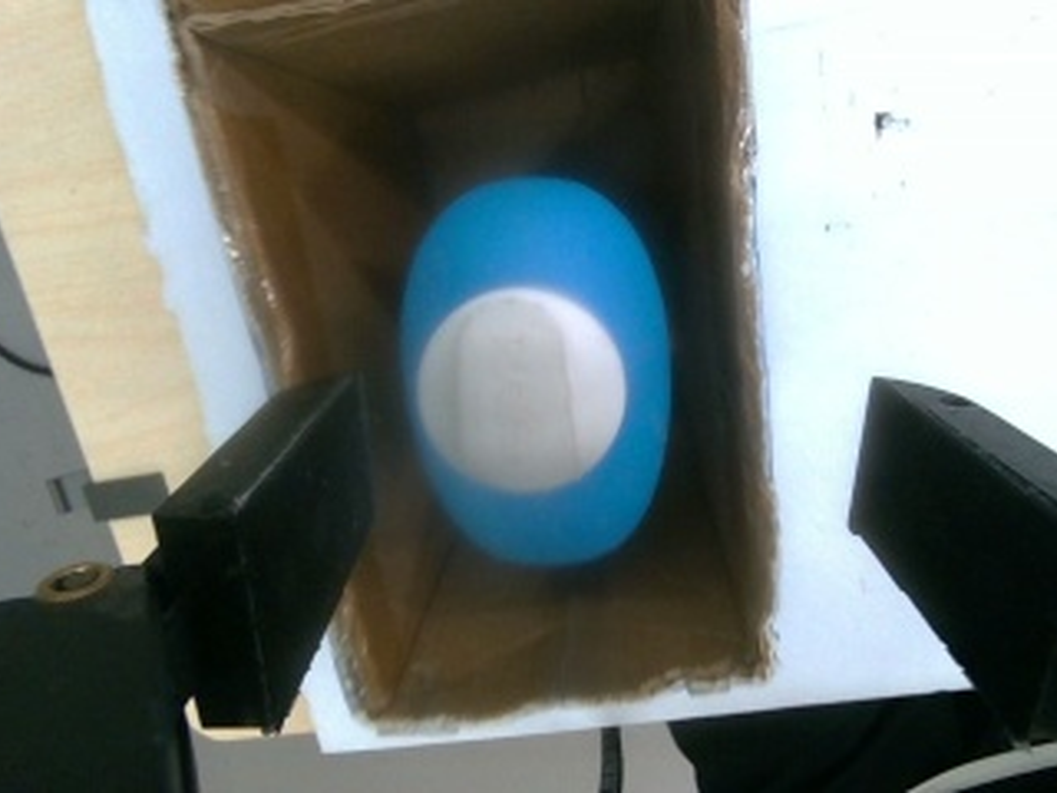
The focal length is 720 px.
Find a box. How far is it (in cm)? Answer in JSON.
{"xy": [368, 104], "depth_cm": 22.4}
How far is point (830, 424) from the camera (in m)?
0.304
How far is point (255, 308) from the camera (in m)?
0.141
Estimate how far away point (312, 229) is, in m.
0.166
